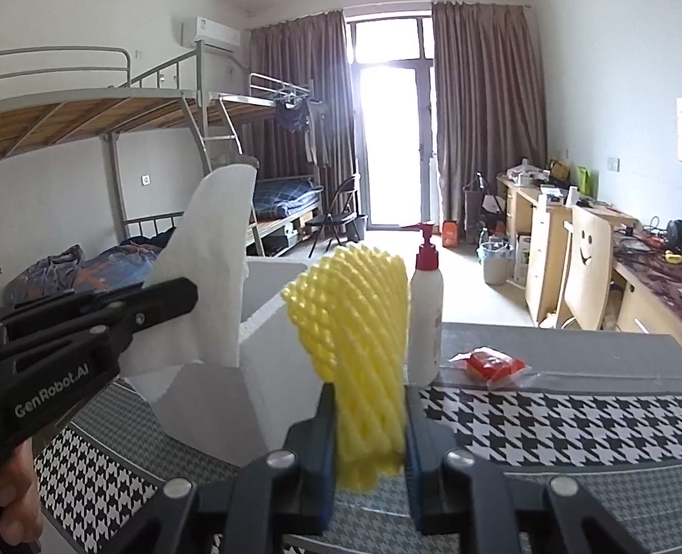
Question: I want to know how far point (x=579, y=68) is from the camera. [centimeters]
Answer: 183.3cm

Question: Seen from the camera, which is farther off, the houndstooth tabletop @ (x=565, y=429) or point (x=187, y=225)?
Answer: the houndstooth tabletop @ (x=565, y=429)

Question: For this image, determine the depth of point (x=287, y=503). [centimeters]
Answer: 6.2cm

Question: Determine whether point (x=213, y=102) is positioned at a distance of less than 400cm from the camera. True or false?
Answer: true

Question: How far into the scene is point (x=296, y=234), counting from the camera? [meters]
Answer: 3.465m

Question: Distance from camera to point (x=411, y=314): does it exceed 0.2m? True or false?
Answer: true

